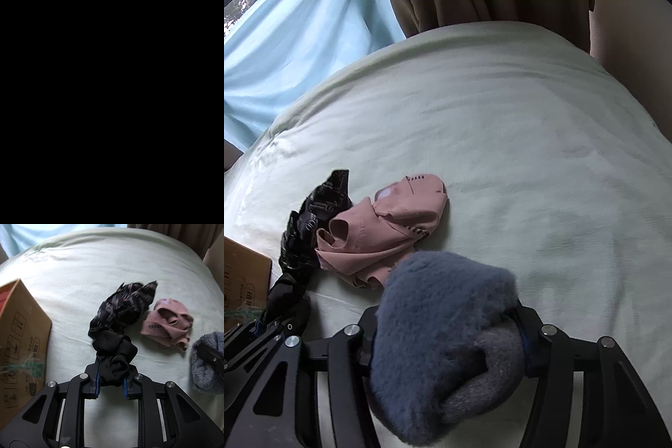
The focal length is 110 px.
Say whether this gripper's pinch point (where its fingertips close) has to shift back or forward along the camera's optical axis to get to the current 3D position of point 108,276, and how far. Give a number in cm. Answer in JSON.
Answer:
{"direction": "forward", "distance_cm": 4.4}

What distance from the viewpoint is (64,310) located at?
14.6cm

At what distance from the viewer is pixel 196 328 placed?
0.136 meters

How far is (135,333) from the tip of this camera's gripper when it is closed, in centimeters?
4.5

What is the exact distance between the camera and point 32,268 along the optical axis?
20.8 cm

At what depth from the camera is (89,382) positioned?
0.075 m

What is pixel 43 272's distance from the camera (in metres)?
0.191

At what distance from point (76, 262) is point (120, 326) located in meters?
0.207

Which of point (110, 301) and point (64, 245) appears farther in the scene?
point (64, 245)

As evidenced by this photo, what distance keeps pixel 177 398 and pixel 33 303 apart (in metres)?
0.169

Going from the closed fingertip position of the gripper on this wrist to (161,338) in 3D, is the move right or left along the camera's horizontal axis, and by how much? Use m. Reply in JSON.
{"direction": "right", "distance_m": 0.057}

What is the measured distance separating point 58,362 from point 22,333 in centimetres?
5.7

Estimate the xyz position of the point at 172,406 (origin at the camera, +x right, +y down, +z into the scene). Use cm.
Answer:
(3.7, 4.4, 4.6)

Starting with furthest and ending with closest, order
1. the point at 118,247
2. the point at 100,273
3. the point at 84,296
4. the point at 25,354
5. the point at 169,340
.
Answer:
the point at 118,247 > the point at 100,273 > the point at 84,296 > the point at 169,340 > the point at 25,354

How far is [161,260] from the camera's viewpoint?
21.2 cm

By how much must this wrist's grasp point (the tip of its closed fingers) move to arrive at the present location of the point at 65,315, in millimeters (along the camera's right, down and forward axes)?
(-66, -58, 10)

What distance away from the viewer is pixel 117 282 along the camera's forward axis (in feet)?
0.555

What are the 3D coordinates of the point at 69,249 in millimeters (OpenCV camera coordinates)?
(-139, -276, 236)

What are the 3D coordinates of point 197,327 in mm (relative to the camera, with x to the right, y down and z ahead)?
(144, -13, 136)

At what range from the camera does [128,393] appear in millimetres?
65

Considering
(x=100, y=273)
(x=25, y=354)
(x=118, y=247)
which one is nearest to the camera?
(x=25, y=354)

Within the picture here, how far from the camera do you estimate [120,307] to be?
0.102m

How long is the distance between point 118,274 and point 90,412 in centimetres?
22.5

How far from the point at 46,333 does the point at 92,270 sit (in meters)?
0.150

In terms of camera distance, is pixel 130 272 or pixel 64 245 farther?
pixel 64 245

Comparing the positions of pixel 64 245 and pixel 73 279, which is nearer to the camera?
pixel 73 279

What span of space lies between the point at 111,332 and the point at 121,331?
0.74 inches
